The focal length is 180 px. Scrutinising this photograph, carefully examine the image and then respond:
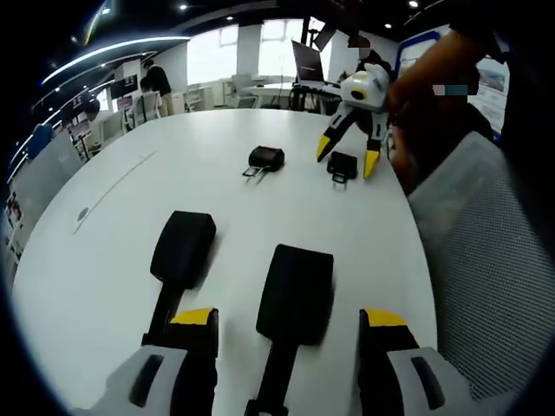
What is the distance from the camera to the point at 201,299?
0.138 meters

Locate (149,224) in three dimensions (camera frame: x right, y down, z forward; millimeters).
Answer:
(-178, 3, 192)

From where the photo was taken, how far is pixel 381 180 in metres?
0.289

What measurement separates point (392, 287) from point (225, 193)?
0.760 feet

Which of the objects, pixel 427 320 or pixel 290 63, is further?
pixel 290 63

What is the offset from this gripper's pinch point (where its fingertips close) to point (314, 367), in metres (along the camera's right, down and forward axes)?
(0.018, 0.051, -0.011)

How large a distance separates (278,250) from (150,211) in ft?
0.657

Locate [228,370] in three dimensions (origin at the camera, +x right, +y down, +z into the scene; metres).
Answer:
(-0.043, 0.112, 0.099)

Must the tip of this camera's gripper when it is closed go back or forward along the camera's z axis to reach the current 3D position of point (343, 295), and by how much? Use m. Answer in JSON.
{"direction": "forward", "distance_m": 0.033}

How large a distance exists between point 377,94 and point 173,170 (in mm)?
375

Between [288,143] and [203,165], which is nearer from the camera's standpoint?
[203,165]

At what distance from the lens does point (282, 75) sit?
117.79 inches

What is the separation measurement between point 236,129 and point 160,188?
278mm

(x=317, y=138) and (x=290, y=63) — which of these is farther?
(x=290, y=63)

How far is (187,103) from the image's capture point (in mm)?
2930

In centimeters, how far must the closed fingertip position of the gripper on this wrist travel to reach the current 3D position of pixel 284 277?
2.2

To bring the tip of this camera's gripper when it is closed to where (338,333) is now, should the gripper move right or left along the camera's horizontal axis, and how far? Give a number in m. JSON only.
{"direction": "right", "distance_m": 0.039}

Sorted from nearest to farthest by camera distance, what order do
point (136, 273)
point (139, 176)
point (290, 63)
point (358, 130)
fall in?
point (136, 273) < point (139, 176) < point (358, 130) < point (290, 63)

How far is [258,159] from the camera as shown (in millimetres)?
271

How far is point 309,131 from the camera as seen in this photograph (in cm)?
43.9

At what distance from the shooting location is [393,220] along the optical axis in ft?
0.721

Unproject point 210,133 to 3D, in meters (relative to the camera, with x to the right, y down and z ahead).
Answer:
(-0.201, -0.235, 0.418)

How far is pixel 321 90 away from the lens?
0.640 m

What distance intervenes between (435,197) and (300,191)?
8.65 inches

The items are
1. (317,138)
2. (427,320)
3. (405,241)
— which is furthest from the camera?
(317,138)

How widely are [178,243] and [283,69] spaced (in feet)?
14.326

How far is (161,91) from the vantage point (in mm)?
1886
